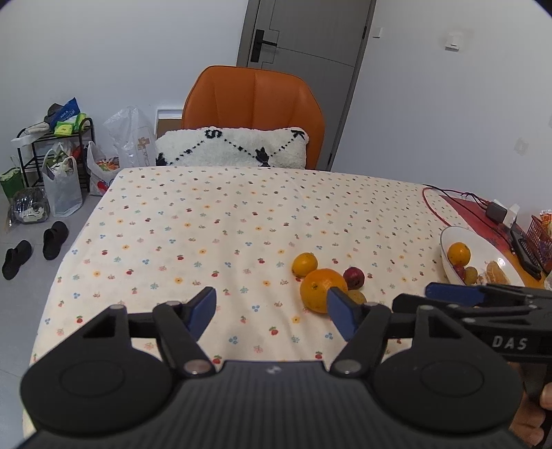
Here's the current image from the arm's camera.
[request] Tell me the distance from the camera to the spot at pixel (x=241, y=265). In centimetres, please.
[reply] 26.4 cm
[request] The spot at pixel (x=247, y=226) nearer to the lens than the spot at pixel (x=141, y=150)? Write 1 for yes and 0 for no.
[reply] 1
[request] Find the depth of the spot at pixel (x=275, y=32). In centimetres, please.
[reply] 130.0 cm
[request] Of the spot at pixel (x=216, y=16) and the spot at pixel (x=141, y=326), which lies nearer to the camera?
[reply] the spot at pixel (x=141, y=326)
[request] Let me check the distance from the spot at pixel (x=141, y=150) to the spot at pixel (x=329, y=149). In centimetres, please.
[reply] 140.6 cm
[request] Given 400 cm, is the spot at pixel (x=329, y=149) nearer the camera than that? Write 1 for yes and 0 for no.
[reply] 1
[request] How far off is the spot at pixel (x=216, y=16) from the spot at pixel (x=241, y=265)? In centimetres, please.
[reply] 167.4 cm
